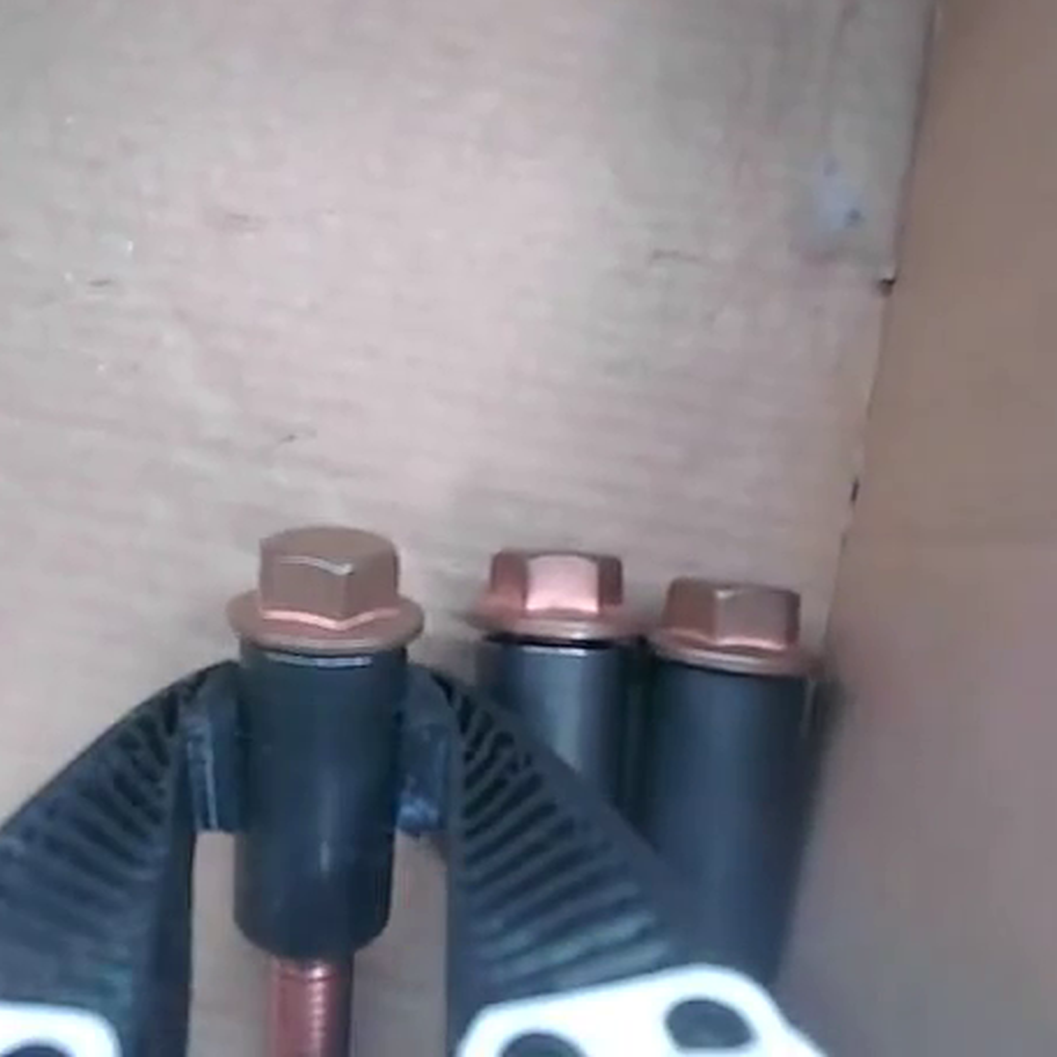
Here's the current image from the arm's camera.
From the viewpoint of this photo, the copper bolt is 11.2 cm away.
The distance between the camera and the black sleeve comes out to 11.4 cm.
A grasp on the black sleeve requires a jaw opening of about 1.8 cm.
